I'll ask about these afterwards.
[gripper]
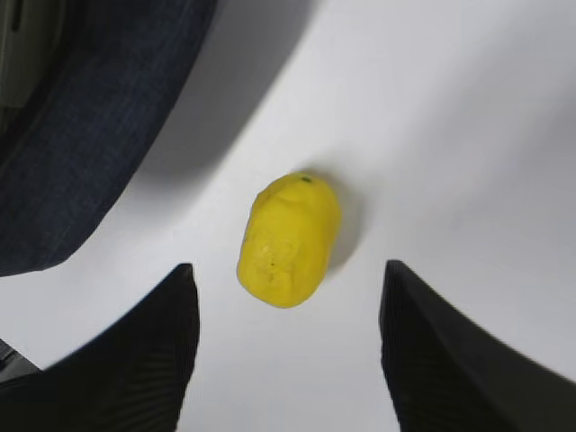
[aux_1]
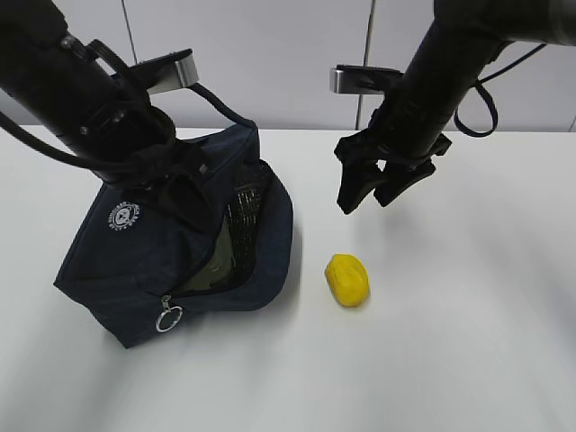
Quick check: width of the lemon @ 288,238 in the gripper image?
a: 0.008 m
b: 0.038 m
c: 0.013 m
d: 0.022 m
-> b
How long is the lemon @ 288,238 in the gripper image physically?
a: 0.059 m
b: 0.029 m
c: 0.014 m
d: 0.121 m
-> a
